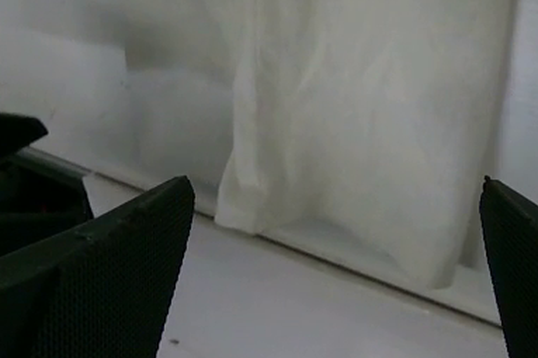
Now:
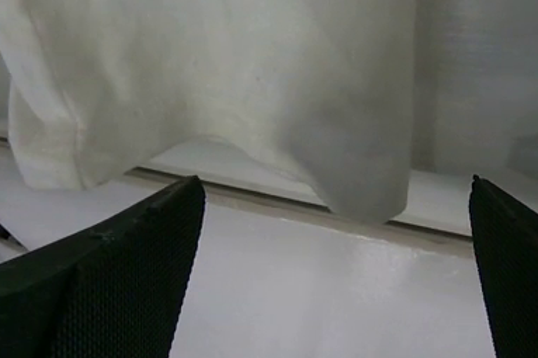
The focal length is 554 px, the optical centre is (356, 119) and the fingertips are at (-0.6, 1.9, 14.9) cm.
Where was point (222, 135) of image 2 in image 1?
[341, 219]
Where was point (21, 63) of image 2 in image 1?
[243, 149]
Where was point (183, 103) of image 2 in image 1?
[322, 192]
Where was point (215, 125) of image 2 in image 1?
[338, 211]
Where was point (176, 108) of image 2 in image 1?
[317, 195]
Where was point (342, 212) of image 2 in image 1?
[408, 282]
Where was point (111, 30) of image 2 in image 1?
[296, 140]
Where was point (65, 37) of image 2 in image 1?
[271, 139]
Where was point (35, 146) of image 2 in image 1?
[232, 199]
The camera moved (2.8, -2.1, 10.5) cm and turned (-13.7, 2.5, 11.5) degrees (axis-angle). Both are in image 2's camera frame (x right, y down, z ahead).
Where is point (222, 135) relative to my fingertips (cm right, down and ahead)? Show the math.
In image 1: (341, 219)
Lens distortion: small
With the camera's turn undone = (341, 219) rotated by (13.7, -2.5, -11.5) degrees = (324, 90)
Parallax in x = 324 - 222 = 102 px
Pixels from centre = 324 - 356 = -32 px
Depth = (focal length · move right - pixels from centre · move ahead) / parallax = (554 · 2.8 - (-32) · 10.5) / 102 = (1551.2 - (-336)) / 102 = 1887.2 / 102 = 18.5 cm
Right of the camera = (x - centre x) · depth / focal length = (222 - 356) · 18.5 / 554 = -4.5 cm
Down from the camera = (y - centre y) · depth / focal length = (135 - 119) · 18.5 / 554 = 0.5 cm
From the fingertips = (right, down, depth) - fingertips = (-4.5, 0.5, 18.5) - (-0.6, 1.9, 14.9) = (-3.9, -1.4, 3.6) cm
Between the fingers? no
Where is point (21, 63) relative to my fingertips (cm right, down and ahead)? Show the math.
In image 1: (243, 149)
Lens distortion: small
With the camera's turn undone = (243, 149) rotated by (13.7, -2.5, -11.5) degrees = (211, 41)
Parallax in x = 211 - 21 = 190 px
Pixels from centre = 211 - 356 = -145 px
Depth = (focal length · move right - pixels from centre · move ahead) / parallax = (554 · 2.8 - (-145) · 10.5) / 190 = (1551.2 - (-1522.5)) / 190 = 3073.7 / 190 = 16.2 cm
Right of the camera = (x - centre x) · depth / focal length = (21 - 356) · 16.2 / 554 = -9.8 cm
Down from the camera = (y - centre y) · depth / focal length = (63 - 119) · 16.2 / 554 = -1.6 cm
From the fingertips = (right, down, depth) - fingertips = (-9.8, -1.6, 16.2) - (-0.6, 1.9, 14.9) = (-9.2, -3.5, 1.3) cm
Between the fingers? no
